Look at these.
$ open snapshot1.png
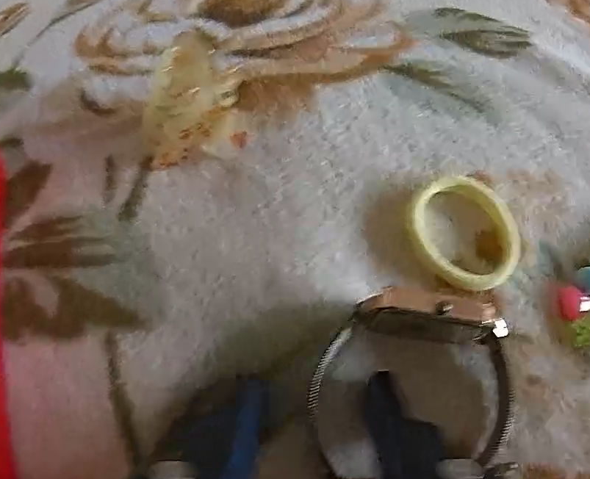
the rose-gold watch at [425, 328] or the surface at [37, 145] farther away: The surface at [37, 145]
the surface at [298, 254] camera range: 4.5 inches
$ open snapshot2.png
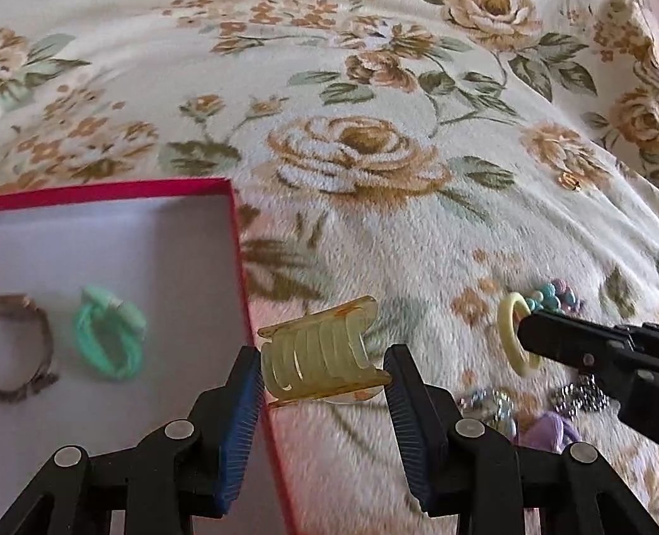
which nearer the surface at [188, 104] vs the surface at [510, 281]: The surface at [510, 281]
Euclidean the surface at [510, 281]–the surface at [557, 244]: 2.9 inches
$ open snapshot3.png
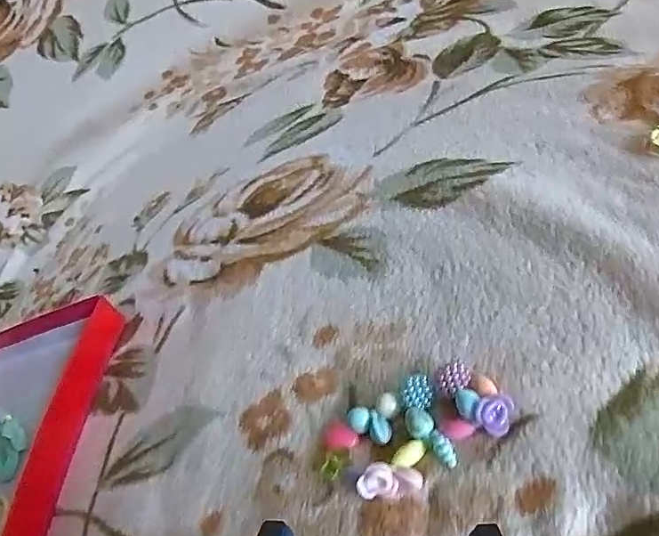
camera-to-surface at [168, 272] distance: 13.7 inches
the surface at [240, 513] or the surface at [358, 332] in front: The surface at [240, 513]
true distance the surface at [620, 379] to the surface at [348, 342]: 4.4 inches
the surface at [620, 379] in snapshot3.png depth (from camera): 6.0 inches
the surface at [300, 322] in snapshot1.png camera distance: 4.2 inches
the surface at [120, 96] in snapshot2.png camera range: 11.7 inches
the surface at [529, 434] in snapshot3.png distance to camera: 6.2 inches
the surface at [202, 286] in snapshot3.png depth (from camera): 12.4 inches
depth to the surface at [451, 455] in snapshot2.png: 2.9 inches
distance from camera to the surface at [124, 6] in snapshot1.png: 6.8 inches
